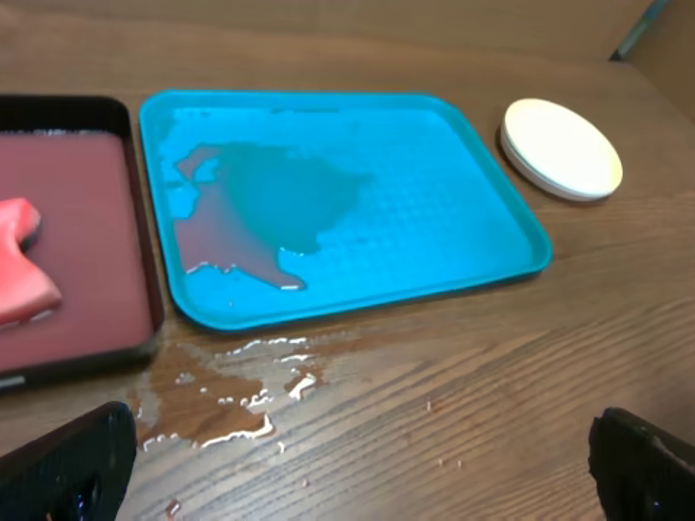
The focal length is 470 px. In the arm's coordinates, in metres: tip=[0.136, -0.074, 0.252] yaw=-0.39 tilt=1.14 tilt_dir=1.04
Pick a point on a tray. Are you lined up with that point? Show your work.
Tray: at (406, 217)
Going straight down, the gripper lands: below the image
Gap right in the image ≈ 0.129 m
Gap up in the image ≈ 0.326 m
Image right, in the arm's axes = (cos(yaw), sin(yaw)) = (cos(-0.39), sin(-0.39)) = (0.925, -0.380)
Image up, in the arm's axes = (-sin(yaw), cos(yaw)) = (0.380, 0.925)
Move = gap right × image right + gap up × image up = 0.129 × (0.925, -0.380) + 0.326 × (0.380, 0.925) = (0.243, 0.253) m
New position = tip + move = (0.136, -0.074) + (0.243, 0.253) = (0.379, 0.179) m
Length of the move = √(0.243² + 0.253²) = 0.351 m
Lined up (within 0.02 m)? 0.351 ≥ 0.02, so no
